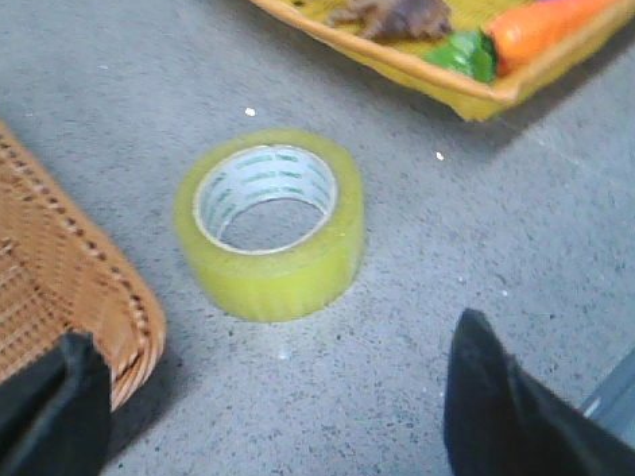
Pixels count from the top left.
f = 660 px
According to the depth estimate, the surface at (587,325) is 356 mm from the camera.
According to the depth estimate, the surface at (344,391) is 349 mm from the camera.
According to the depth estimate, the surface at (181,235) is 363 mm from the camera.
